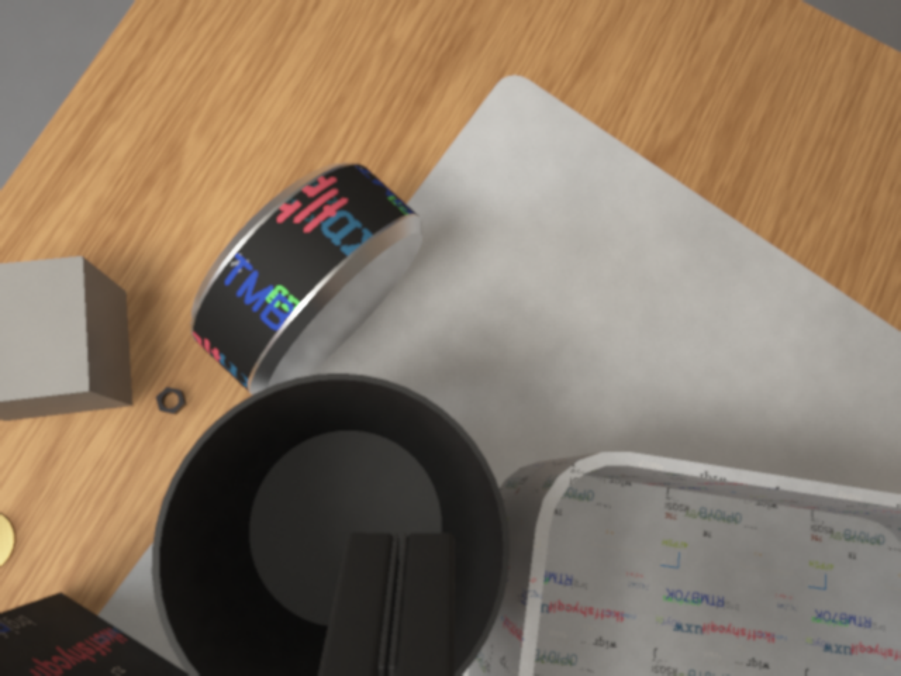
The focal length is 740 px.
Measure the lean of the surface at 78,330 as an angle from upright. about 88°
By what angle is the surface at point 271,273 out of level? about 17°
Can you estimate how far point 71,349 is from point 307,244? about 9.2 centimetres
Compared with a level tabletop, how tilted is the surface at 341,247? about 9°
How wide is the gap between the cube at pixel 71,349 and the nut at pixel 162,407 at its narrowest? about 1.0 centimetres
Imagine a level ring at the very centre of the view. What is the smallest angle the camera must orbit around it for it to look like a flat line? about 77°
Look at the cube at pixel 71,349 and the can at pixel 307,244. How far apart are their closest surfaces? about 3.4 centimetres
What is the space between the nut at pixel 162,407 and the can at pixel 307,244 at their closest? about 2.9 centimetres
